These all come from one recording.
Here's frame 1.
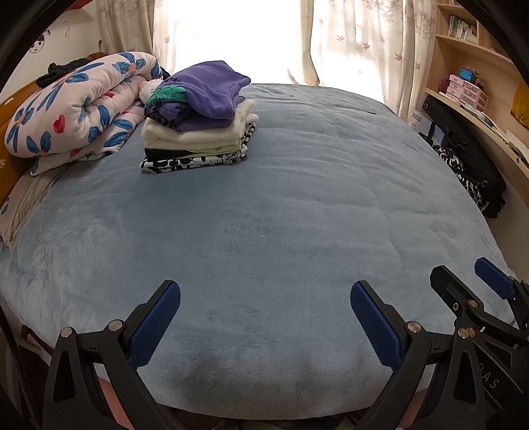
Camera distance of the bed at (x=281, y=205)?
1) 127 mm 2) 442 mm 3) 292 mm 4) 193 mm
3) 292 mm
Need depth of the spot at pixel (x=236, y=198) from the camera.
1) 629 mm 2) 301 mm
2) 301 mm
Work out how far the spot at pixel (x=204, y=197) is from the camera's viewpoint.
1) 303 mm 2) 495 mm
1) 303 mm
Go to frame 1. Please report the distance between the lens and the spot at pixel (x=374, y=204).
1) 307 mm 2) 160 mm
1) 307 mm
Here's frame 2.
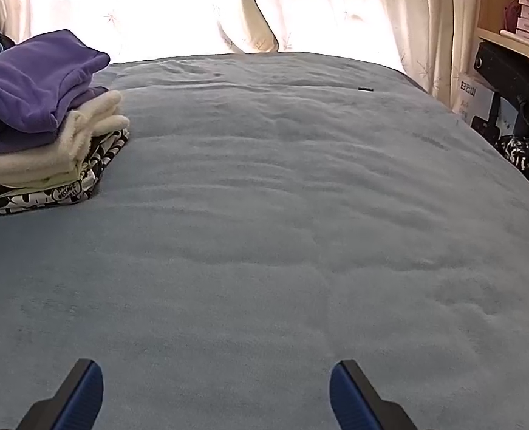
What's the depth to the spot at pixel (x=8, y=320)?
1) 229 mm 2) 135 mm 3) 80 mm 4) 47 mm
1) 229 mm
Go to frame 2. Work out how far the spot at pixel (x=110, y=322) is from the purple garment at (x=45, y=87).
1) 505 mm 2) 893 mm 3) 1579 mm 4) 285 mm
4) 285 mm
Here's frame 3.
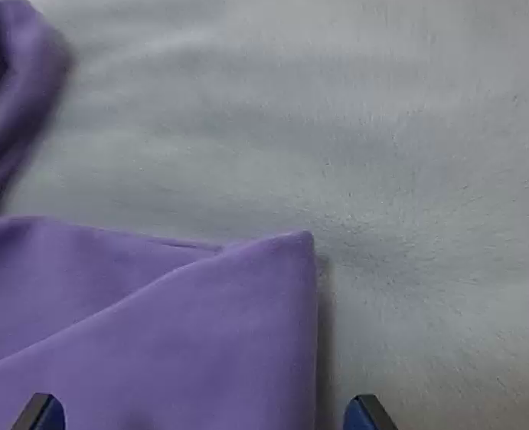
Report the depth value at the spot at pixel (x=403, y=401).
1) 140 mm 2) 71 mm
1) 140 mm
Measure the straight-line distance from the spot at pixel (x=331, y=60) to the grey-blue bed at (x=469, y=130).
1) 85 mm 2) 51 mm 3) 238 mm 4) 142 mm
1) 85 mm
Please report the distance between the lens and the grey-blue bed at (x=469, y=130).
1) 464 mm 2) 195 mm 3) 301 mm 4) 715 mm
2) 195 mm
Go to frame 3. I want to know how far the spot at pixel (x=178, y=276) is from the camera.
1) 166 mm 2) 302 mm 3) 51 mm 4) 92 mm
1) 166 mm
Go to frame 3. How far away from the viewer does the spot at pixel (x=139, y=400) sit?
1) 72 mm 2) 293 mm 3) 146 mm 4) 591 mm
3) 146 mm
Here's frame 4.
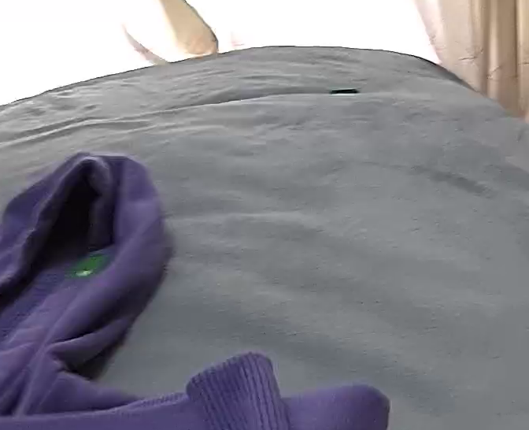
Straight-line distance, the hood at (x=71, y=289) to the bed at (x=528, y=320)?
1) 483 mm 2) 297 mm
2) 297 mm
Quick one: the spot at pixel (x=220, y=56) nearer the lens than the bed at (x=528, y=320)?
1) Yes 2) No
2) No
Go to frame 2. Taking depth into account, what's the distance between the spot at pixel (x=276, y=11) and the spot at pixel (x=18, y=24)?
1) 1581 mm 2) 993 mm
2) 993 mm
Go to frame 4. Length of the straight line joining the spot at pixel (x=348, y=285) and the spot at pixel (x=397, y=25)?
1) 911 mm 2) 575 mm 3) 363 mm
1) 911 mm
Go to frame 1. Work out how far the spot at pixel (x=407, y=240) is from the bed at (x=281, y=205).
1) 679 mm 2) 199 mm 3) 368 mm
2) 199 mm
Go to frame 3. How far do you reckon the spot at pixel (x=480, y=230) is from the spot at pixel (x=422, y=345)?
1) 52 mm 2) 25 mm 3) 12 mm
1) 52 mm
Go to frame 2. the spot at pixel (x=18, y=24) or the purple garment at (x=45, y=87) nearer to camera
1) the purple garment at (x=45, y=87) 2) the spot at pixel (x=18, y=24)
1) the purple garment at (x=45, y=87)
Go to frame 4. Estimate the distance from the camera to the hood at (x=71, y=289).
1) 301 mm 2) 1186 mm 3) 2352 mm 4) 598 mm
1) 301 mm
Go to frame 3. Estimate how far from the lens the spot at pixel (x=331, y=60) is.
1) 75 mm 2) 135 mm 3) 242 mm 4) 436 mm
3) 242 mm
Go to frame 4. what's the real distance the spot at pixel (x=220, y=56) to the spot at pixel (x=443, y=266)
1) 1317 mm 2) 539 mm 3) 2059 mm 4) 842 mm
4) 842 mm
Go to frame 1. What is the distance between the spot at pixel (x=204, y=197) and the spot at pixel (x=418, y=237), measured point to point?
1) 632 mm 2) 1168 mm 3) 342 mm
3) 342 mm
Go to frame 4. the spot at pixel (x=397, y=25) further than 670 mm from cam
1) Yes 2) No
1) Yes
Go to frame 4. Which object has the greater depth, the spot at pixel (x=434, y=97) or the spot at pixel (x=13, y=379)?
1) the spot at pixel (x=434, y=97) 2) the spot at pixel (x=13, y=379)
1) the spot at pixel (x=434, y=97)
